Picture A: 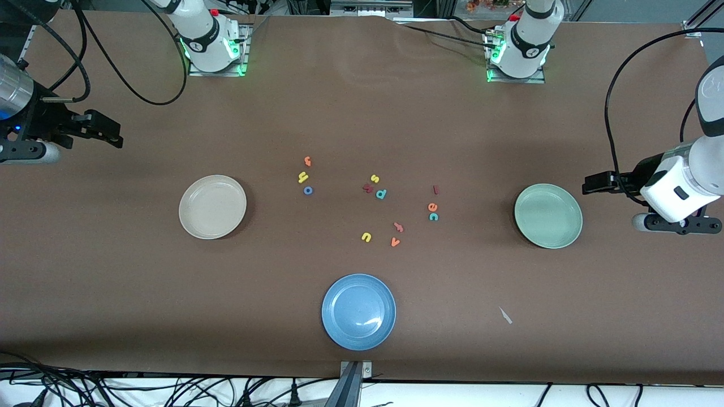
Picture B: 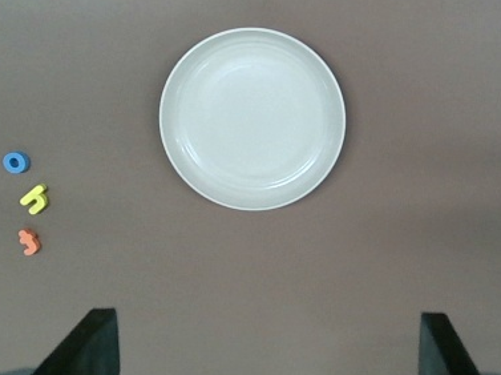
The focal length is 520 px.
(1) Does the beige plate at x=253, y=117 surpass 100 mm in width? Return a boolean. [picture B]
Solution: true
